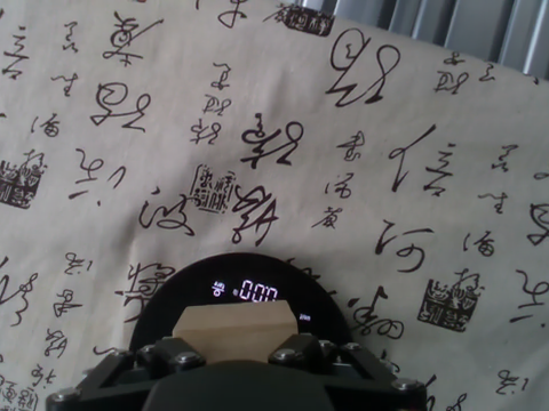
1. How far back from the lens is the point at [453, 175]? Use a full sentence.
Along the camera's viewing axis, the point at [453, 175] is 35.4 centimetres out.
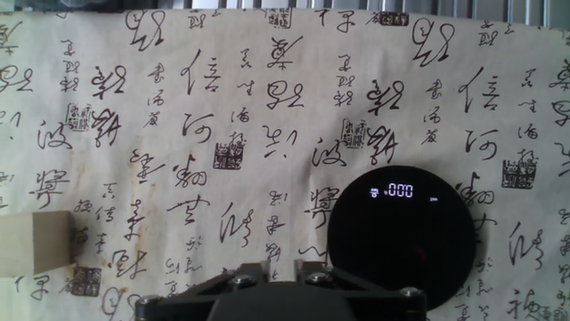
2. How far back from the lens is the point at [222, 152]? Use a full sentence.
Along the camera's viewing axis, the point at [222, 152] is 43.7 centimetres out.
